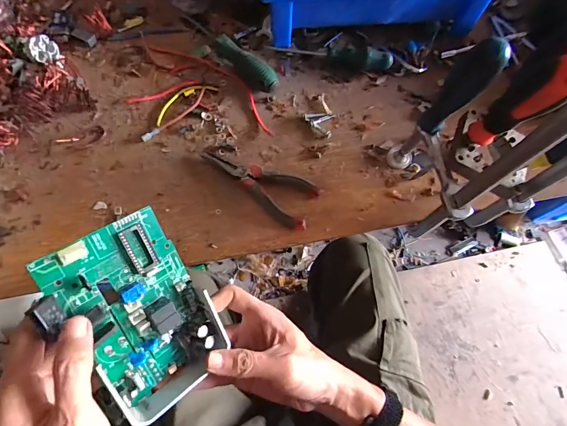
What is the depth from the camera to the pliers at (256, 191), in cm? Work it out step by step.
Edges: (204, 151), (317, 196)
Actual span across the line of sight ≈ 14.6 cm
Span in the image = √((317 − 204)² + (196 − 151)²) = 122 px
Focal length ≈ 340 px
Distance from the camera = focal length × actual span ÷ span in the image = 340 × 14.6 ÷ 122 = 40.7 cm
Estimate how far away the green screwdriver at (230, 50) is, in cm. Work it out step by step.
Edges: (186, 15), (265, 93)
Actual span across the line of sight ≈ 15.1 cm
Span in the image = √((265 − 186)² + (93 − 15)²) = 111 px
Distance from the camera = focal length × actual span ÷ span in the image = 340 × 15.1 ÷ 111 = 46.3 cm
